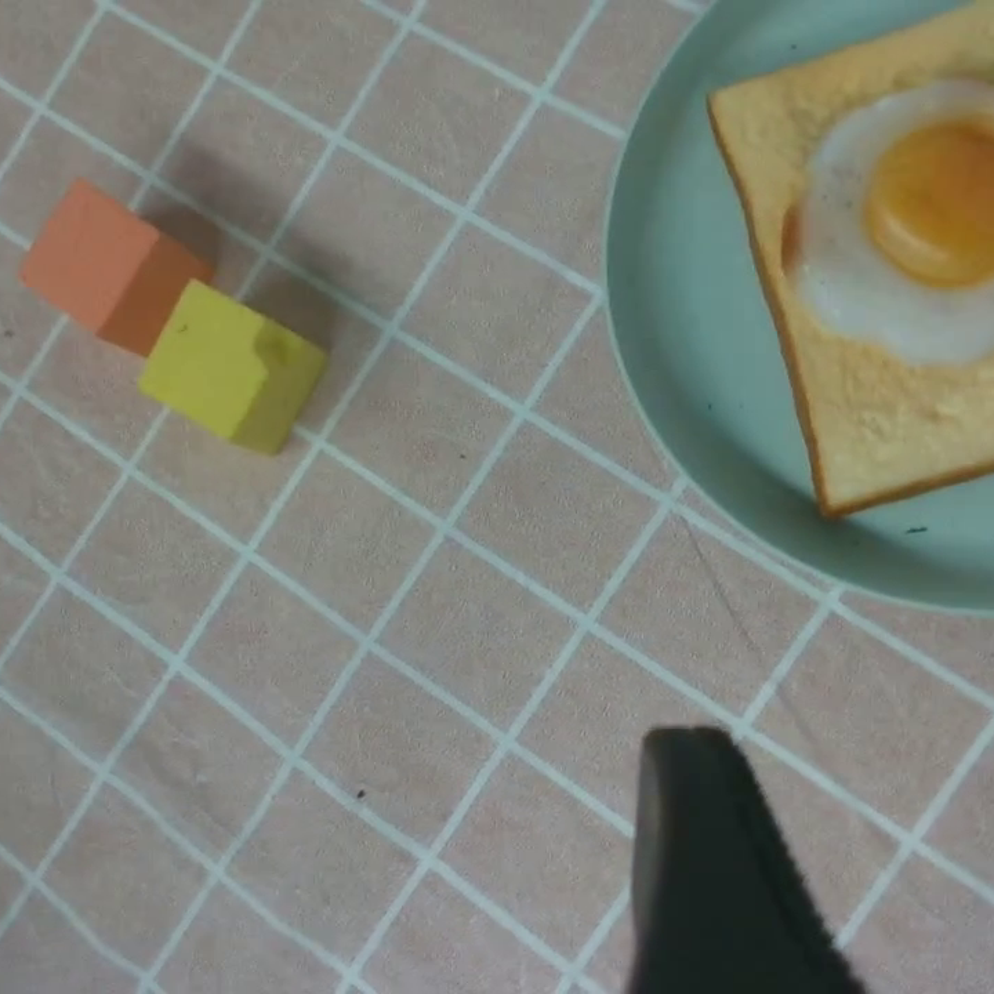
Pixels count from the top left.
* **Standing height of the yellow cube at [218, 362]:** 3.6 cm
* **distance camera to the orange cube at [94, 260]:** 36.0 cm
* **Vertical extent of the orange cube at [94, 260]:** 3.6 cm
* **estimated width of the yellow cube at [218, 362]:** 4.4 cm
